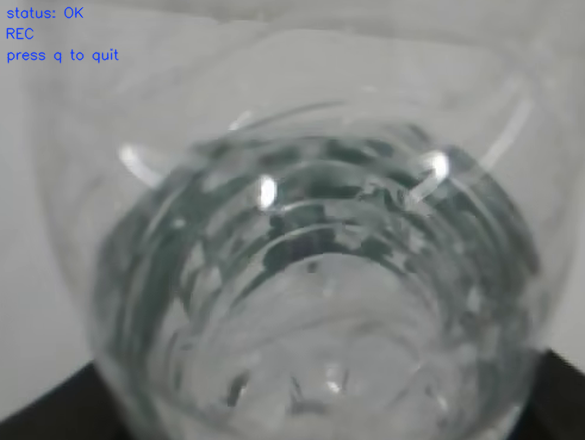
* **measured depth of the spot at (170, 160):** 350 mm
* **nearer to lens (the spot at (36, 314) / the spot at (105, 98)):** the spot at (36, 314)
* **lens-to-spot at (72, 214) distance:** 318 mm
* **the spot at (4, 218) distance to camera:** 317 mm
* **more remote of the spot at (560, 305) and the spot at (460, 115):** the spot at (460, 115)
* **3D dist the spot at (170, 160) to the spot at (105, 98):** 91 mm
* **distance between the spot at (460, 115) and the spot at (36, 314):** 275 mm
